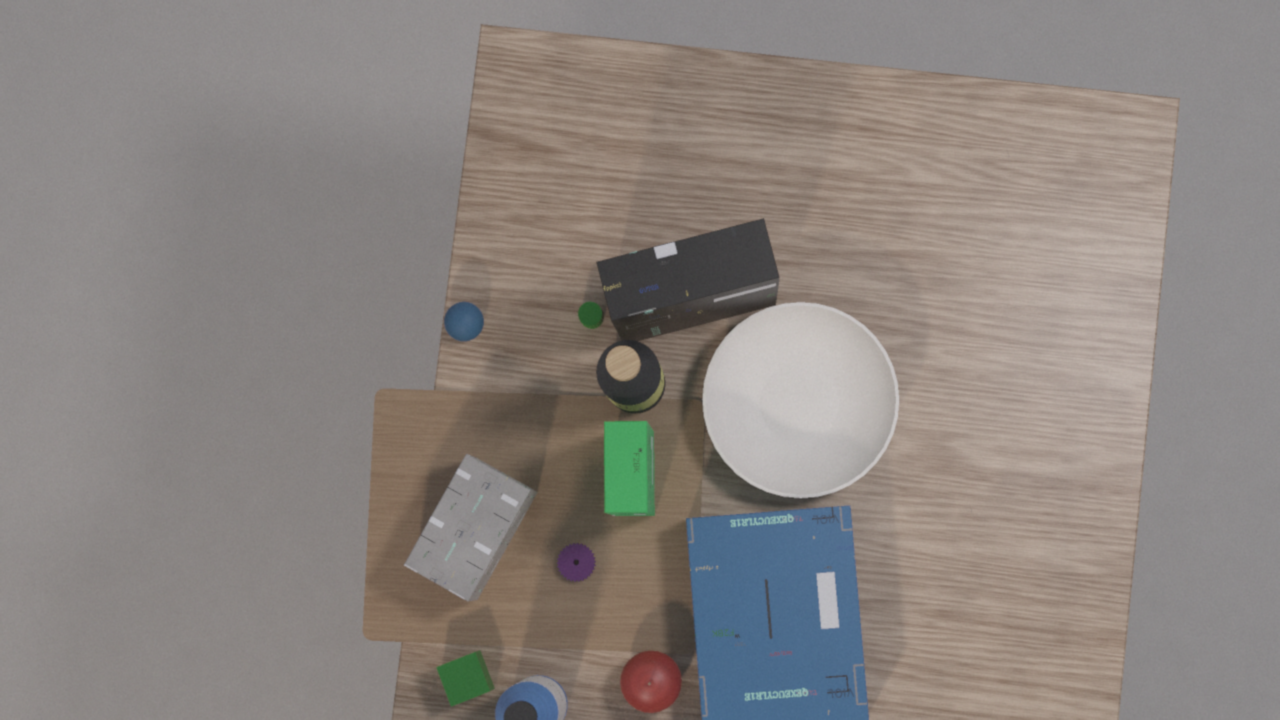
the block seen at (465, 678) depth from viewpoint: 2.05m
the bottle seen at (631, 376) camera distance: 1.88m
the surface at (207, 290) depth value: 3.09m
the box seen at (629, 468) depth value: 1.93m
